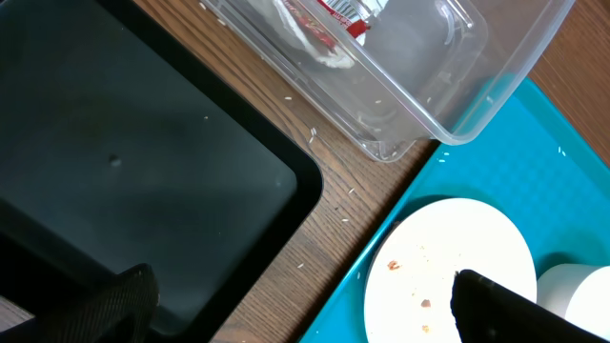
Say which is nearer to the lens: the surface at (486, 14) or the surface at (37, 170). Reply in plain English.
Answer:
Closer: the surface at (37, 170)
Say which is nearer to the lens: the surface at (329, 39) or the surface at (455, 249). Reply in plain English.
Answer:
Closer: the surface at (329, 39)
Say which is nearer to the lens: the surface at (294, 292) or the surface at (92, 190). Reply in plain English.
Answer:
Closer: the surface at (92, 190)
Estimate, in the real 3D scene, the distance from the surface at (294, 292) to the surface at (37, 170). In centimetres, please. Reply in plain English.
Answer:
approx 21.6 cm
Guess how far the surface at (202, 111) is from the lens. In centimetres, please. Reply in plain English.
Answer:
Depth: 24.8 cm.
